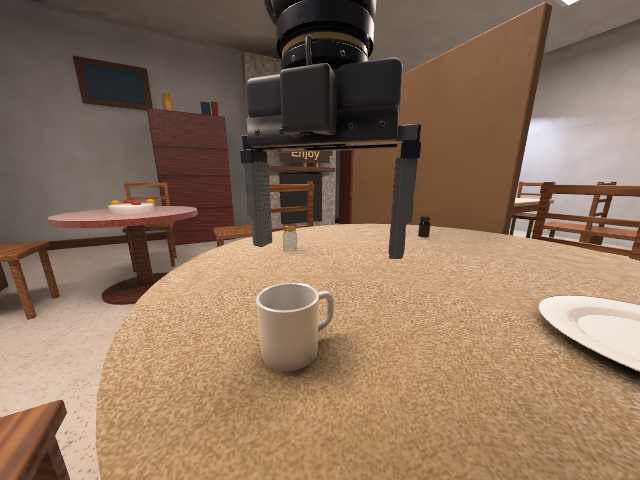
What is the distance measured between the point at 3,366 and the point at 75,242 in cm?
310.1

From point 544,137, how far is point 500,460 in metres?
6.076

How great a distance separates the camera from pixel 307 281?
0.584 meters

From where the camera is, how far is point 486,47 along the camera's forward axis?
115.1 cm

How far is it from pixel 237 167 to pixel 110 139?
6.046 feet

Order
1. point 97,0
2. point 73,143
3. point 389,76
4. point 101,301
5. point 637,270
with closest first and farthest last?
point 389,76 → point 637,270 → point 101,301 → point 97,0 → point 73,143

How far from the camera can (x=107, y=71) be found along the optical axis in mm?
3366

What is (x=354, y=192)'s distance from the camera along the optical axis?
7.296ft

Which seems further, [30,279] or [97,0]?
[97,0]

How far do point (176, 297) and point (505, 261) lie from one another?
902 millimetres

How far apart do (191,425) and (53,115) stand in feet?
16.484

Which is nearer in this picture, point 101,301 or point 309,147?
point 309,147

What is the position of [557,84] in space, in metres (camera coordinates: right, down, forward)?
(4.110, -2.691, 4.123)

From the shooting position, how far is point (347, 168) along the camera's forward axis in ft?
16.491

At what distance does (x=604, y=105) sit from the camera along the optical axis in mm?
3683

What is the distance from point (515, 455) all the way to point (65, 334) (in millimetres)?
2333

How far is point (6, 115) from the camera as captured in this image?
3.082m

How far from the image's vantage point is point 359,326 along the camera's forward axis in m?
0.403

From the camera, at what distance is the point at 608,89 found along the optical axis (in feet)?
11.913

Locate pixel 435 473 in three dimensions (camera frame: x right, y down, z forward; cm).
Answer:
(9.7, 19.6, 20.0)

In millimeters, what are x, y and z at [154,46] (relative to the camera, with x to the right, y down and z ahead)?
(-2498, -2921, 3596)

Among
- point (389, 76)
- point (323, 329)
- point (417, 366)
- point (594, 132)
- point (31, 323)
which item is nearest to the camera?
point (389, 76)
